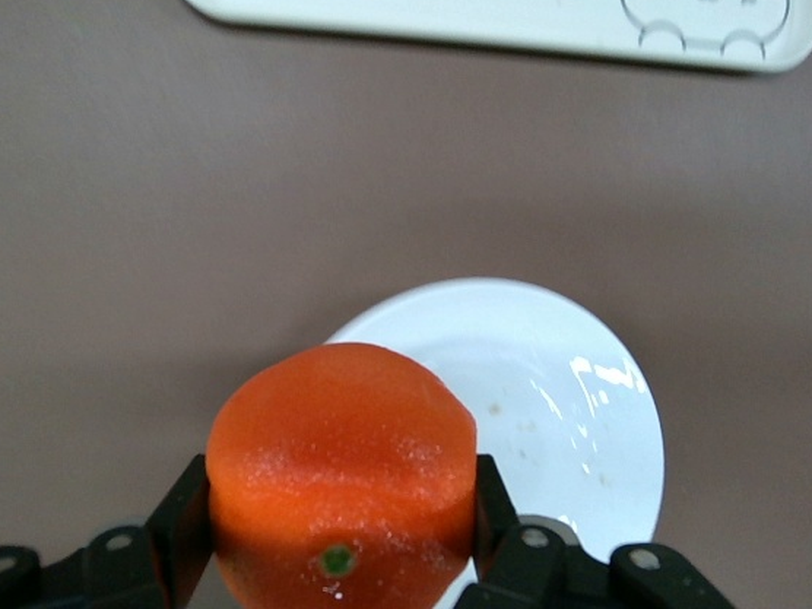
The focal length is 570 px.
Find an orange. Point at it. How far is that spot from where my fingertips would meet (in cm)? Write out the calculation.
Where the fingertips would meet: at (343, 478), depth ≈ 16.4 cm
Orange: at (341, 463), depth ≈ 12.8 cm
Forward = object depth - fingertip depth = 12.8 - 16.4 = -3.6 cm
Right of the fingertips ≈ 0.2 cm
Down from the fingertips ≈ -1.7 cm
Straight-line distance = √(forward² + right² + down²) = √((-3.6)² + 0.2² + (-1.7)²) = 4.0 cm
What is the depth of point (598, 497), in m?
0.303
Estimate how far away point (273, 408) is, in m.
0.140
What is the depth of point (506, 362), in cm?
29.5
